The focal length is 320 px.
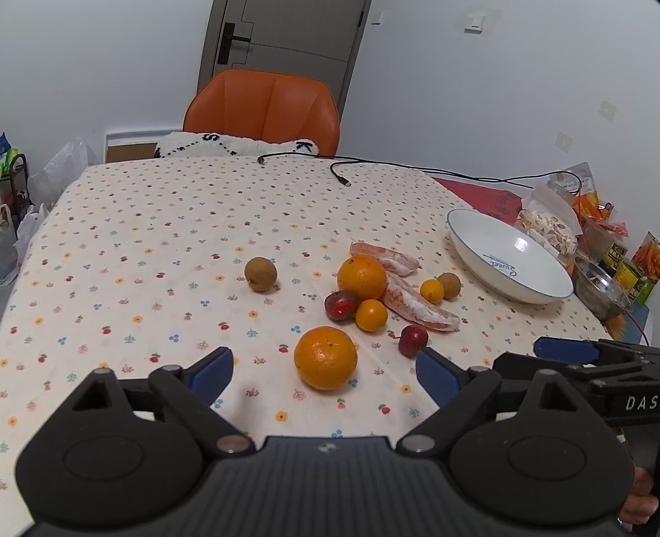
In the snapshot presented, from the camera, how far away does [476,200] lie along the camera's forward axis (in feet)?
2.217

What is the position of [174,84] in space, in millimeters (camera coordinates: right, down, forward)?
(-792, -946, 1276)

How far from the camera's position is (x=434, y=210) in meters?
0.521

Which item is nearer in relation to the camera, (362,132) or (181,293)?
(181,293)

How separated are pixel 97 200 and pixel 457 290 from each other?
43.6 cm

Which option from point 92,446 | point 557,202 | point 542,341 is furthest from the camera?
point 557,202

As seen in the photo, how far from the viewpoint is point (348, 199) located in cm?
46.5

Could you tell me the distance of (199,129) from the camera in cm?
81.3

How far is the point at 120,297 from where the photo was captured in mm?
208

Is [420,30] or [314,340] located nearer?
[314,340]

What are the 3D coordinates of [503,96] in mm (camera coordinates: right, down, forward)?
(634, -630, 902)

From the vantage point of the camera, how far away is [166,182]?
39.0cm

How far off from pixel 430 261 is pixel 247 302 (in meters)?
0.225

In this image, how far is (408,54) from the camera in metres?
1.253

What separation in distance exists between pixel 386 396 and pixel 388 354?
0.039m

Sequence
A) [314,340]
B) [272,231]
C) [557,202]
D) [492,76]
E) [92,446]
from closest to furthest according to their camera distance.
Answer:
[92,446], [314,340], [272,231], [557,202], [492,76]

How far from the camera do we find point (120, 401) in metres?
0.065

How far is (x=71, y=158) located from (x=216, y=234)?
135.9 cm

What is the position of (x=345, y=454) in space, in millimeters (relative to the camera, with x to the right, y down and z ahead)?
(3, 37, 56)

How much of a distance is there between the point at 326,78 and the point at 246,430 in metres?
1.904

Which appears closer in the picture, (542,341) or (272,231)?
(542,341)

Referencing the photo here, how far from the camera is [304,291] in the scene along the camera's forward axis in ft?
0.882

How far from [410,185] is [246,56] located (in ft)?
4.401
